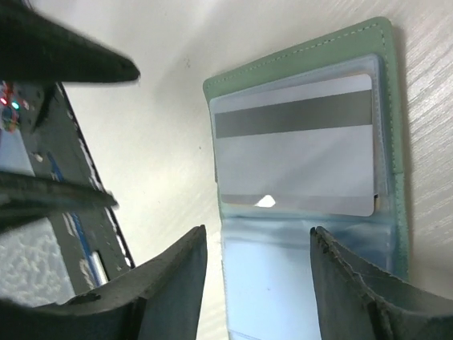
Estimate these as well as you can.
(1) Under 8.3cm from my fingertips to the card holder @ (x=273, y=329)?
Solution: yes
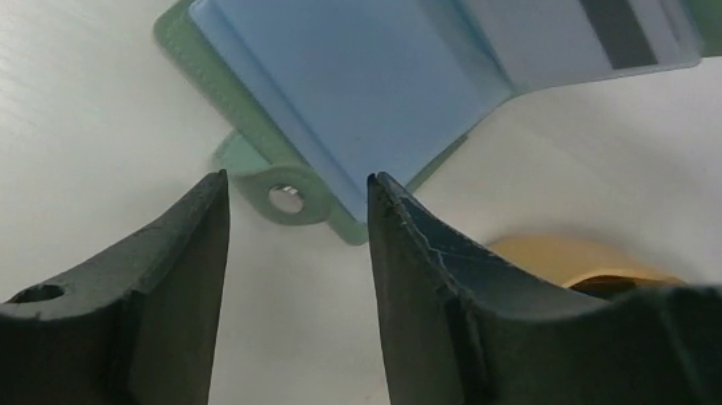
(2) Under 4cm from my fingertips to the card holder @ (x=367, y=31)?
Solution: no
